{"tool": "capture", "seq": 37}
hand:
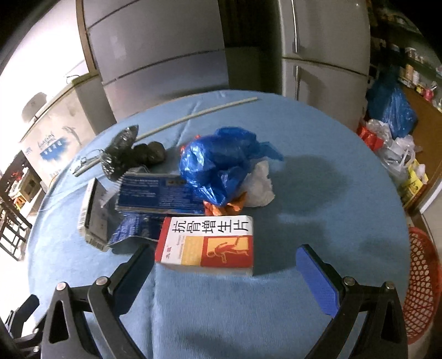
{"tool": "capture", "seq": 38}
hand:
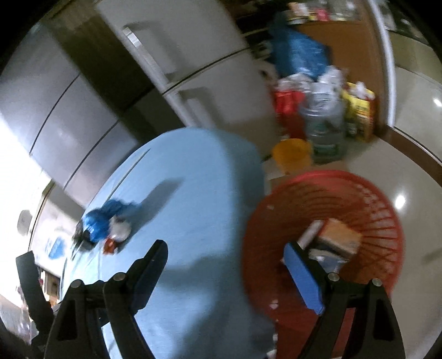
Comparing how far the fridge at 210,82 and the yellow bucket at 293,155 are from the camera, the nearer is the fridge.
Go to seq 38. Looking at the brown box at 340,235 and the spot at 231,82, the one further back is the spot at 231,82.
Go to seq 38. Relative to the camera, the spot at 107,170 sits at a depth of 760 mm.
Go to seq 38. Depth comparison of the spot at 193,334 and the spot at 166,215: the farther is the spot at 166,215.
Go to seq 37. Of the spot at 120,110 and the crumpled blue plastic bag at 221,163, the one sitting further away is the spot at 120,110.
